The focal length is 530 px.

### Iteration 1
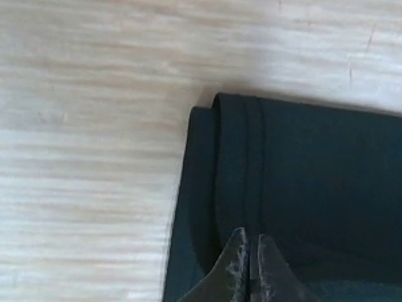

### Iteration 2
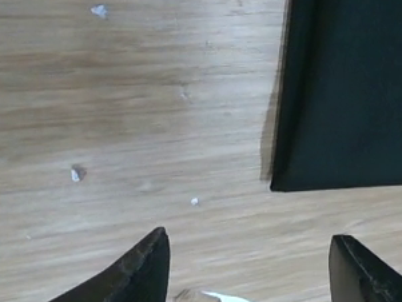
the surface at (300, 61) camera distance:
188 millimetres
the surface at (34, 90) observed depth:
168 millimetres
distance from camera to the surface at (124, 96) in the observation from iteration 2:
177 millimetres
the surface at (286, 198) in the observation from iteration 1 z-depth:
203 millimetres
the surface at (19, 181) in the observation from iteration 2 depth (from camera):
178 millimetres
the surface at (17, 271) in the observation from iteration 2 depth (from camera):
191 millimetres
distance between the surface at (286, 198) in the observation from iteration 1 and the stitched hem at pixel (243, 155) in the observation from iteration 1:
25 millimetres
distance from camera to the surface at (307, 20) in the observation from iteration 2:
183 millimetres
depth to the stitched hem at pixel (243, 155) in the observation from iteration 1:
197 millimetres
